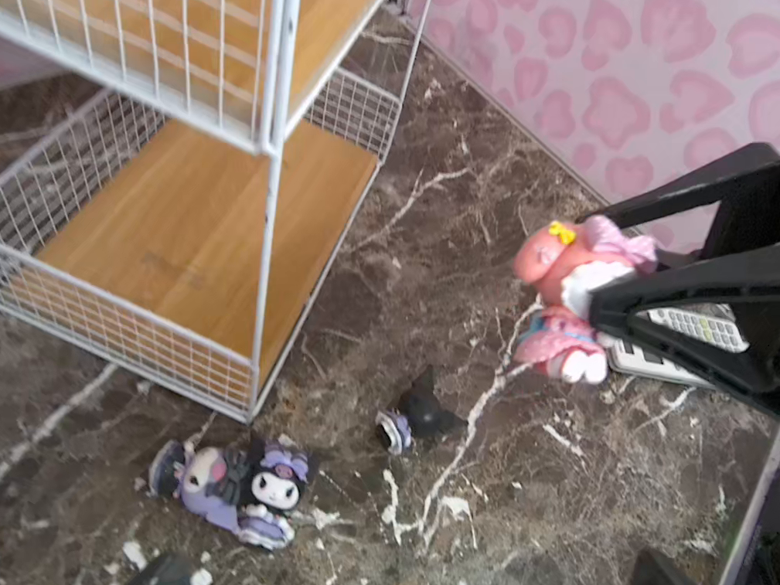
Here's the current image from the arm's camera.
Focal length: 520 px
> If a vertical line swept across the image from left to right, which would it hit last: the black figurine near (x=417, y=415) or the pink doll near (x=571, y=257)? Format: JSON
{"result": "the pink doll"}
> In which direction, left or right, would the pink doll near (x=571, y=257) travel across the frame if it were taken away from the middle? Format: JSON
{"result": "right"}
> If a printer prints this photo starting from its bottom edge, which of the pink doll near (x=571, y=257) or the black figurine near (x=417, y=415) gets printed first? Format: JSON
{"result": "the black figurine"}
